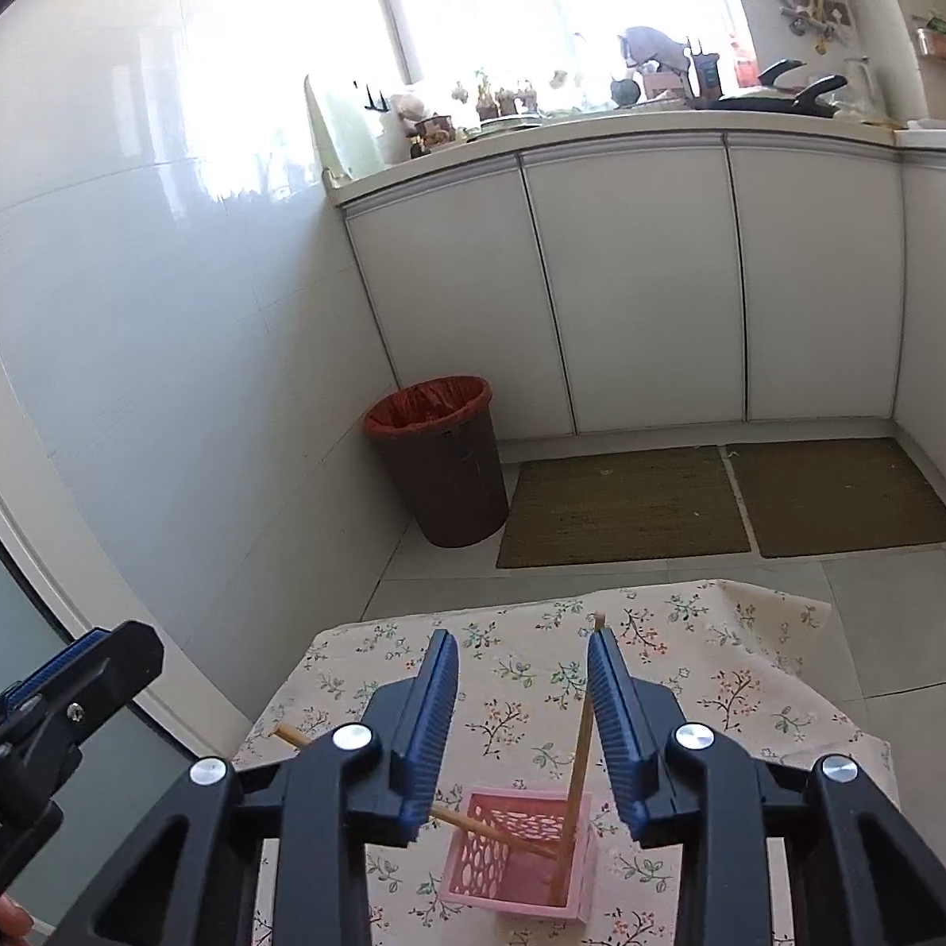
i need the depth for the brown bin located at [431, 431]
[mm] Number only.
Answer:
850
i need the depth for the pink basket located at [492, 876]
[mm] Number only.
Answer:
270
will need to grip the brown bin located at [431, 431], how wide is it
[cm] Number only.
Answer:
21.8
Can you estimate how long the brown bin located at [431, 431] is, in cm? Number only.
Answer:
36.6
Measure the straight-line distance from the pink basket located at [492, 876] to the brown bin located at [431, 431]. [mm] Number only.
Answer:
721
